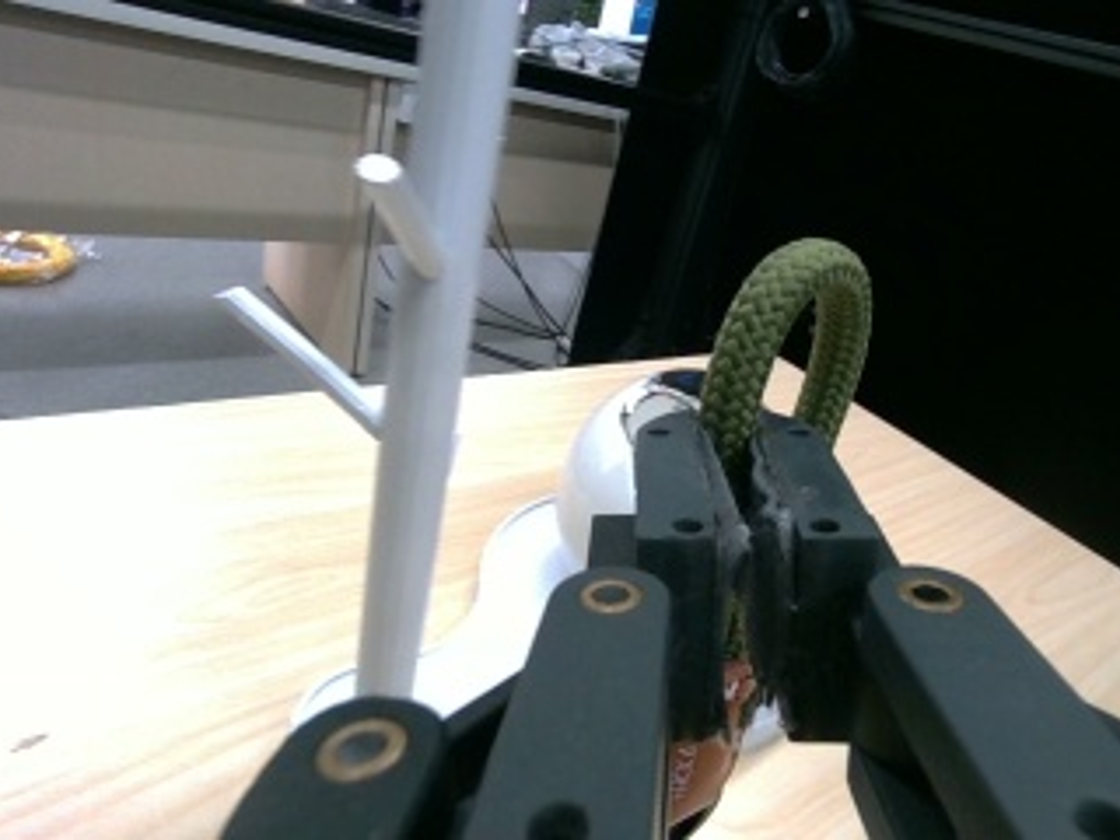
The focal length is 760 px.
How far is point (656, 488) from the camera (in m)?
0.091
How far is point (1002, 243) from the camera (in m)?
1.180
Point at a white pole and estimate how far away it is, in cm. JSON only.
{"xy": [467, 43], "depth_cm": 15.3}
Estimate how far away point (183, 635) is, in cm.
29.2
